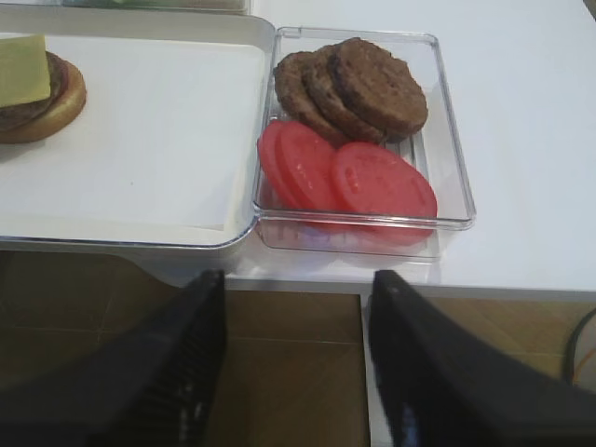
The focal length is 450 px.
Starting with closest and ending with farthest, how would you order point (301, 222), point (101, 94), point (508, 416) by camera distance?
point (508, 416) < point (301, 222) < point (101, 94)

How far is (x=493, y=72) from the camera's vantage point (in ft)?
1.435

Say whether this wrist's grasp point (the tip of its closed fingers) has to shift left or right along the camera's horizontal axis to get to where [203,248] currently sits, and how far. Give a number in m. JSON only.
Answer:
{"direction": "left", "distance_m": 0.058}

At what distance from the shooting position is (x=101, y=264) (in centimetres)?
117.3

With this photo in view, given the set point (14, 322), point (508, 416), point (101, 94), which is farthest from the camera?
point (14, 322)

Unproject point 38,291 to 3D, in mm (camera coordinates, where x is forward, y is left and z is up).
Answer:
(1139, 651, -203)

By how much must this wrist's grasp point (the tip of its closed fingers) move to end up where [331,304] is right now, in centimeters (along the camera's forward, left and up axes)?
(99.9, -7.8, -21.1)

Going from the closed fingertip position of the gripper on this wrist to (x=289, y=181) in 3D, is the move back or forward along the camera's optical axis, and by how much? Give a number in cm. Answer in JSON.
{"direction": "forward", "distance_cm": 16.3}

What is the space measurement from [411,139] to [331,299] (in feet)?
2.648

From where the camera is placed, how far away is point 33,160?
34.9 cm

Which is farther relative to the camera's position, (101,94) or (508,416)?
(101,94)

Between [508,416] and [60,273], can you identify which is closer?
[508,416]

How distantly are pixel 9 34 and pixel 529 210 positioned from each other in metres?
0.484

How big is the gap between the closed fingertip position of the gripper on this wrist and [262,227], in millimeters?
171

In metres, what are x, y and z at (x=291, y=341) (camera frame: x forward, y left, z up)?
(1.076, 0.023, -0.312)

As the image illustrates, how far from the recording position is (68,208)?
0.325 m

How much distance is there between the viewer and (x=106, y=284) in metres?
1.146

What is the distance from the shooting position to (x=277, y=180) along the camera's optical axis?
0.946ft

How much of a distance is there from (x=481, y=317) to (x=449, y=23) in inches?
32.96

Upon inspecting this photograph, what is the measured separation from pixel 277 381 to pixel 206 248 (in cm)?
83.7

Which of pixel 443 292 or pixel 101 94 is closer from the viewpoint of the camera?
pixel 443 292

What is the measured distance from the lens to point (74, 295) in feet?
3.710

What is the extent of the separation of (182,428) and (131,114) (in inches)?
13.45

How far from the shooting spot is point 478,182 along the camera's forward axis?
1.172 ft

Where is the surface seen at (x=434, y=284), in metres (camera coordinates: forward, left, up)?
(0.301, -0.088, -0.050)

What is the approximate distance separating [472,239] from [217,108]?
22.9 cm

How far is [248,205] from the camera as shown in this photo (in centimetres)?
32.4
